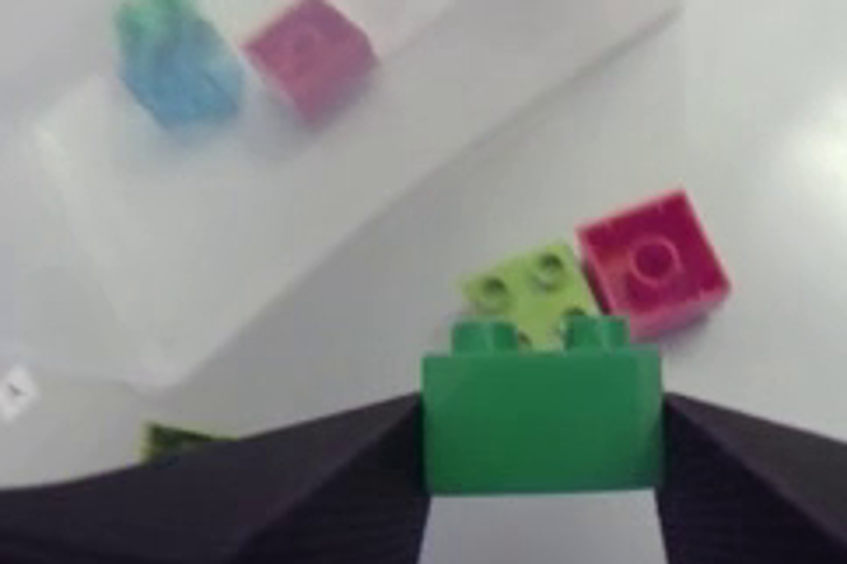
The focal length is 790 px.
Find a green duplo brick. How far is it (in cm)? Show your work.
Location: (544, 401)
Endpoints: (539, 349), (544, 493)
Apparent size = √((544 - 539)² + (493 - 349)²) = 144 px
Physical size ≈ 1.9 cm
Depth = focal length × physical size / apparent size = 790 × 1.9 / 144 = 10.4 cm
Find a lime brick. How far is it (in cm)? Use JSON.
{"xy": [519, 285], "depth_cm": 21.0}
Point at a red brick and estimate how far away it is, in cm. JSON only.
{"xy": [649, 260], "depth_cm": 21.3}
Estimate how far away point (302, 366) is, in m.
0.225
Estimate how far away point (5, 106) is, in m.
0.276
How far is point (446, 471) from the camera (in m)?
0.097
